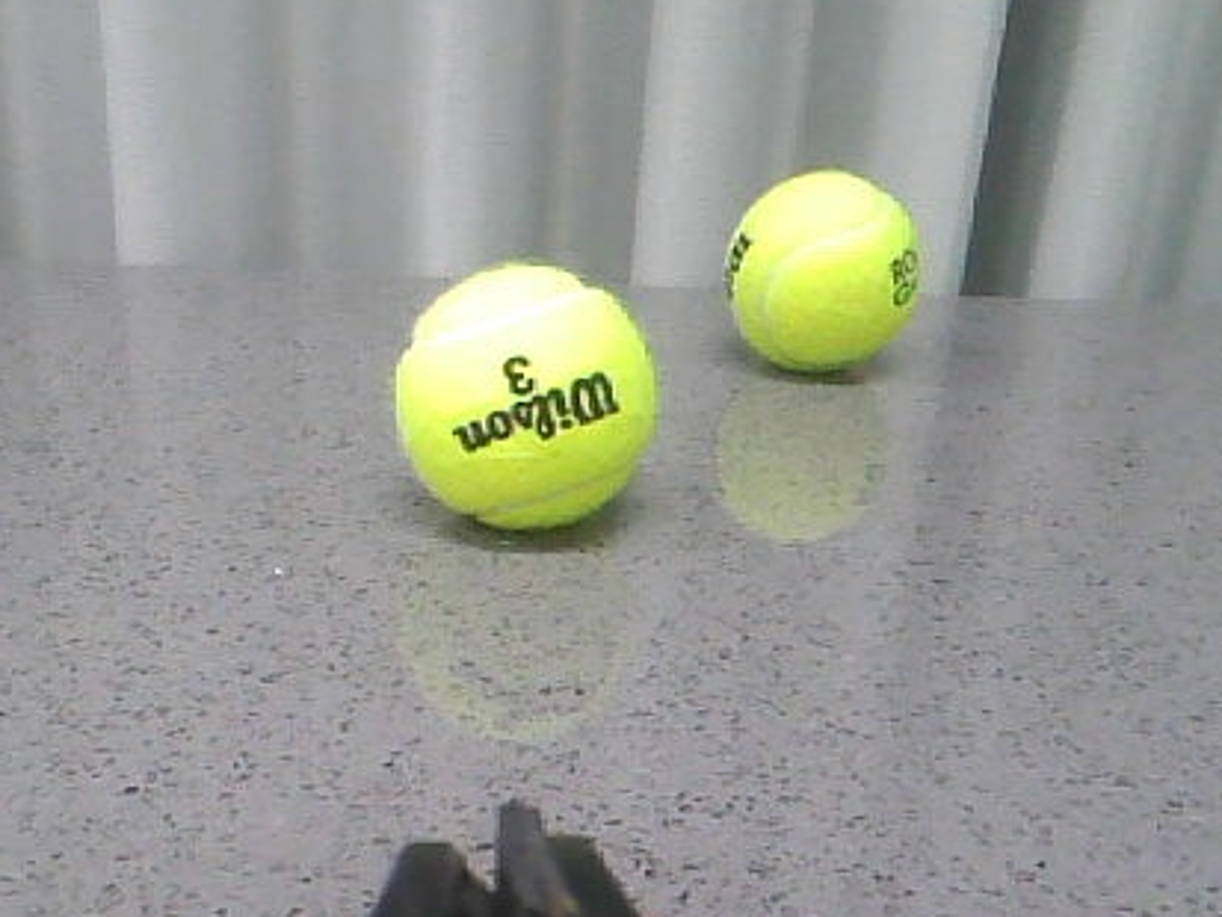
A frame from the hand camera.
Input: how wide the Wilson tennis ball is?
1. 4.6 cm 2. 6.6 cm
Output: 2. 6.6 cm
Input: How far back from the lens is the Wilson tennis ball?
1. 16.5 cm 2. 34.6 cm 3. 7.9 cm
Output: 2. 34.6 cm
